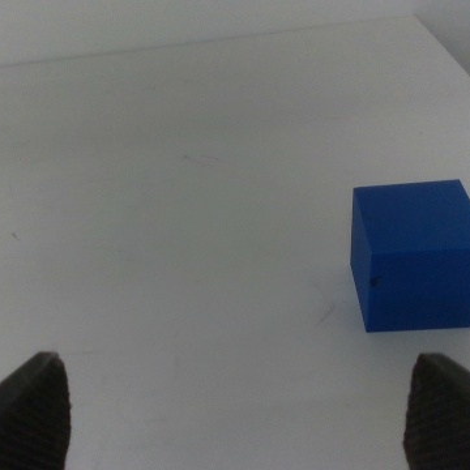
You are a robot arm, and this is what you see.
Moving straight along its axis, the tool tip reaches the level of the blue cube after 136 mm.
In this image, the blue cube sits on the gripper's right.
